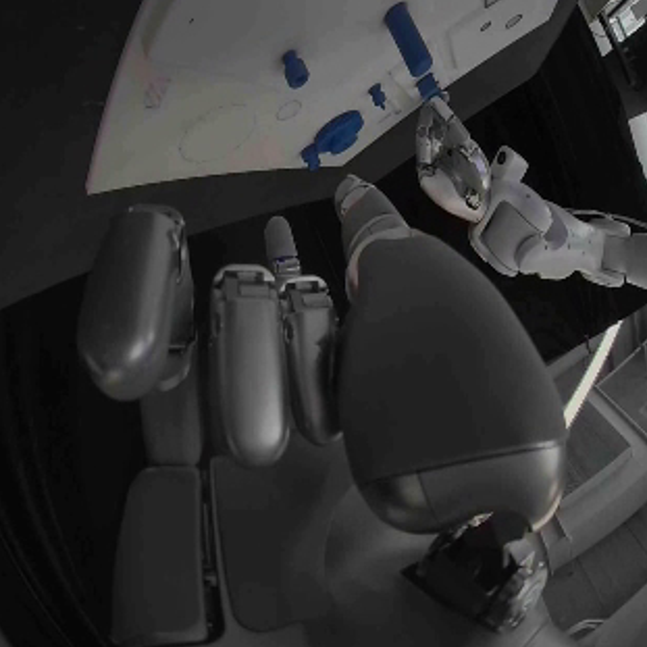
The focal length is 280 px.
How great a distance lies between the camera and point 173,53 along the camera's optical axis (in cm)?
8.5

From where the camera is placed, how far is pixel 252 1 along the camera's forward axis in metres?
0.081

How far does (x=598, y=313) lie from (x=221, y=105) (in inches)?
66.48

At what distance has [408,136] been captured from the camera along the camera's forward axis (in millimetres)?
499

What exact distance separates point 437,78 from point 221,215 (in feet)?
1.047

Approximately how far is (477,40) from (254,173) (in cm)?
28.1

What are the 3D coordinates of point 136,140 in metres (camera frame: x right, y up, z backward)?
(-0.120, 0.084, -0.136)

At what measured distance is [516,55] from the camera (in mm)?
296

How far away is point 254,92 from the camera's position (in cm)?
16.0

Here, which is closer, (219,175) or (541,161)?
(219,175)

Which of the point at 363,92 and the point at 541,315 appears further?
the point at 541,315

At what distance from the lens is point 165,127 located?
0.143m

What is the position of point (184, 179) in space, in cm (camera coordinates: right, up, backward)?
(-12.8, 9.8, -22.0)

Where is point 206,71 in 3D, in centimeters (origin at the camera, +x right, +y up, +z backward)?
(-6.0, 9.4, -10.6)

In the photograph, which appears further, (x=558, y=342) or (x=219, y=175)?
(x=558, y=342)

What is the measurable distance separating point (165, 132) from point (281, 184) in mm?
249

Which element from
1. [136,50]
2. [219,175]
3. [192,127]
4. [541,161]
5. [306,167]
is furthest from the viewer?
[541,161]

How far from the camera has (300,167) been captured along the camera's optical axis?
1.147 ft

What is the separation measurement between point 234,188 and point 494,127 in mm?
1298

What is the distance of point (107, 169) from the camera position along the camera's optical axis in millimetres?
141

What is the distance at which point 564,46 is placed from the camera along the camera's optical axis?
77.7 cm

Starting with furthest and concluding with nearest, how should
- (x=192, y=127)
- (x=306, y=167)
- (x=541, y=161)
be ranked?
(x=541, y=161), (x=306, y=167), (x=192, y=127)

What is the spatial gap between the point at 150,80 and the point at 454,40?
0.261m
